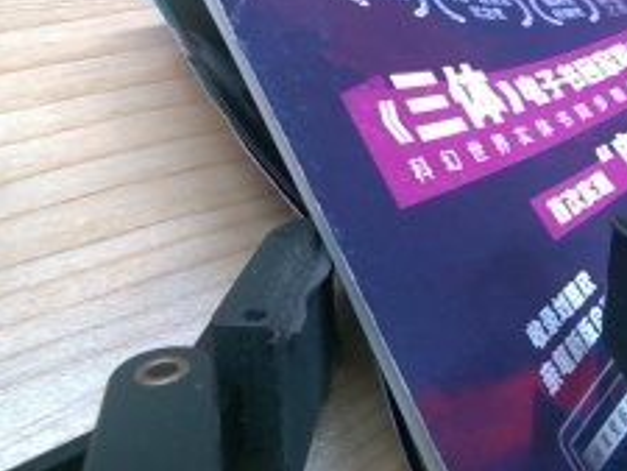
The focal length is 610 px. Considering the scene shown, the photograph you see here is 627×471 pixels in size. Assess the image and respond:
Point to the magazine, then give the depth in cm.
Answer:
[486,174], 11.2 cm

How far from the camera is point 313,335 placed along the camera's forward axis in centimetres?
8.0

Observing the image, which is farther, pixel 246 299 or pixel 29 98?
pixel 29 98

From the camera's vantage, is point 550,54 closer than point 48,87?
No

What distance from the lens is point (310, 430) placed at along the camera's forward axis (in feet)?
0.27

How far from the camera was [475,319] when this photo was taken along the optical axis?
8.9 centimetres

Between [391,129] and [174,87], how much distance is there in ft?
0.18

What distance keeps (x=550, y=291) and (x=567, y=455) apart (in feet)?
0.09

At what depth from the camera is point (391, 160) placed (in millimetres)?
103

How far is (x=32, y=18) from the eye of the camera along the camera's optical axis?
0.464 feet

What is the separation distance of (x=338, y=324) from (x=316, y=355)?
1.6cm

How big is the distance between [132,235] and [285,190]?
0.095ft

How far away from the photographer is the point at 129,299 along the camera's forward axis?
109 mm

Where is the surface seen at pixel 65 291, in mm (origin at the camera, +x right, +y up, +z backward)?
(-41, -9, -109)

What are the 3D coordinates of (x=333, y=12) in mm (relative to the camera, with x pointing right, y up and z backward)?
(4, 48, -129)

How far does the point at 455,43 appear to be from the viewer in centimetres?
14.5

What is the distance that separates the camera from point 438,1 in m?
0.16

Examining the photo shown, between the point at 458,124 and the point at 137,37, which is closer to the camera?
the point at 458,124
